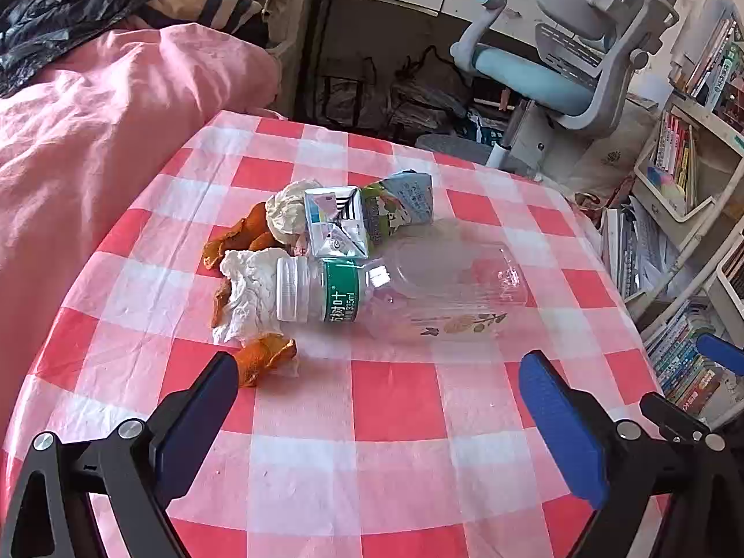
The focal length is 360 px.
- The white tissue wad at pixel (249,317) is fixed in place; which horizontal direction should the plastic bottle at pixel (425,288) be shifted to reach it?
- left
- Is the plastic bottle too wide relative to a 4 centimeters gripper opening? True or false?
- true
